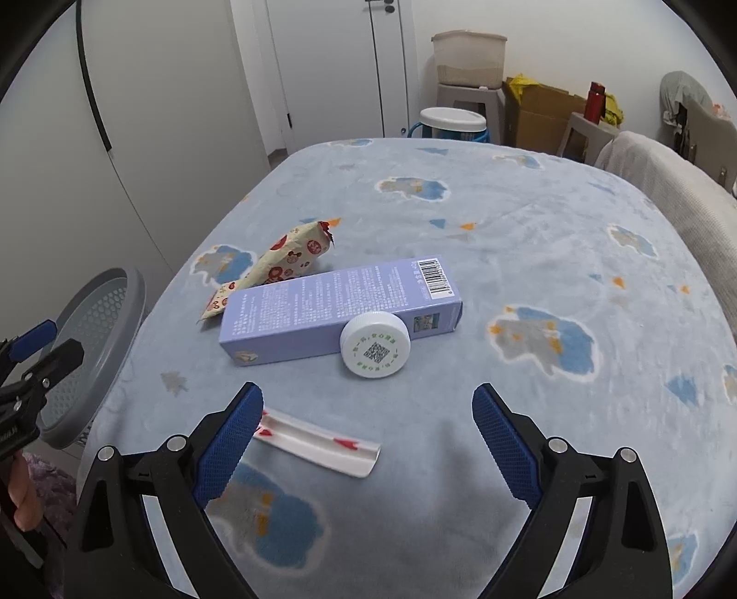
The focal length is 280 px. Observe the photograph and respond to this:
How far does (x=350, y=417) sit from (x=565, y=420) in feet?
0.429

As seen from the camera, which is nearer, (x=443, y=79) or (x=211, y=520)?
(x=211, y=520)

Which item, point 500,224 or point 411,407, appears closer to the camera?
point 411,407

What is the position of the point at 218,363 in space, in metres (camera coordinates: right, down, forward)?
(-0.111, 0.040, 0.184)

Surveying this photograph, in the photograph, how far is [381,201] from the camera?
299 mm

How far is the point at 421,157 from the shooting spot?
0.379m

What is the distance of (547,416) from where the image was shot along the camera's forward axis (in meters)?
0.135

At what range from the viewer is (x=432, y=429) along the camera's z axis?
14.3 cm

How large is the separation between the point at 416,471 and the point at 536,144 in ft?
4.825

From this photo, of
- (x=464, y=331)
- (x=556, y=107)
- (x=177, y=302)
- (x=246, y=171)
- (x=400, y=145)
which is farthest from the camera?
(x=556, y=107)

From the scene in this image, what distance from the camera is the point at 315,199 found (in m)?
0.319

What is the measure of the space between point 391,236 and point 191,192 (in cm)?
61.2

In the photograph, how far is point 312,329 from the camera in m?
0.159

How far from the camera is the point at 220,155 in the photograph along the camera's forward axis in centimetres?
63.0

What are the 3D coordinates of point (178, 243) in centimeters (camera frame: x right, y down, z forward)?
(-46.8, -15.9, 56.8)

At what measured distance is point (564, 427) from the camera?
12.8 centimetres

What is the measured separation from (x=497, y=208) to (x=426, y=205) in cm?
8.0

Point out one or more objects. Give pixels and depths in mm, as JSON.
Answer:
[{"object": "flat wrapper", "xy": [318, 443], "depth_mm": 134}]
